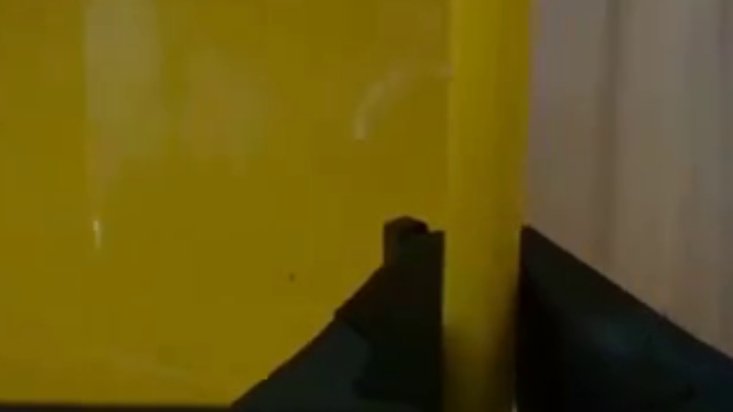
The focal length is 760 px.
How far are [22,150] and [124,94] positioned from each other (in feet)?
0.099

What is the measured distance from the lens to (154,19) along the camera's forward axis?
16.3 cm

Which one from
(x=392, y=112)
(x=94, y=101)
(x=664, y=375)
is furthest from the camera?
(x=94, y=101)

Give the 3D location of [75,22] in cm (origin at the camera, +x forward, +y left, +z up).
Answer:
(16.9, 6.5, 4.1)

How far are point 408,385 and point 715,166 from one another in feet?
0.380

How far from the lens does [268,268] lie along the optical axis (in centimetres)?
16.2

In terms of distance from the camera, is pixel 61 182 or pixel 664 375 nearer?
pixel 664 375

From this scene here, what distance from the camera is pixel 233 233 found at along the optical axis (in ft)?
0.538

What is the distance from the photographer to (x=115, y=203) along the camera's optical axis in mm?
173

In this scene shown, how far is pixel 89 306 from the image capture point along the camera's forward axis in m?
0.177

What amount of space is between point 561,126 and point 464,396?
10.1 centimetres

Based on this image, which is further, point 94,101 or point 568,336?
point 94,101

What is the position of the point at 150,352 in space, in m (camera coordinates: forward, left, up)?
(0.174, 0.047, -0.032)

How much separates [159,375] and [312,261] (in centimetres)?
4.5

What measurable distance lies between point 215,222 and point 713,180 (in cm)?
10.6

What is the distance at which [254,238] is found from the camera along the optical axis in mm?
163

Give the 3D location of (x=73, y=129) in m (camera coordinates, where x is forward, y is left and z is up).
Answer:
(0.174, 0.066, 0.018)

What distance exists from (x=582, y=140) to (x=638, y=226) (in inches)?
0.88

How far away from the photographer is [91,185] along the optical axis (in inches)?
6.84

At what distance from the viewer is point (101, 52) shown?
0.553 feet

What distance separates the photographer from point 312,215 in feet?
0.518

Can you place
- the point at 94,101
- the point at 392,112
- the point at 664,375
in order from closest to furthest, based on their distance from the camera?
1. the point at 664,375
2. the point at 392,112
3. the point at 94,101

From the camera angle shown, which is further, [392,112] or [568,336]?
[392,112]
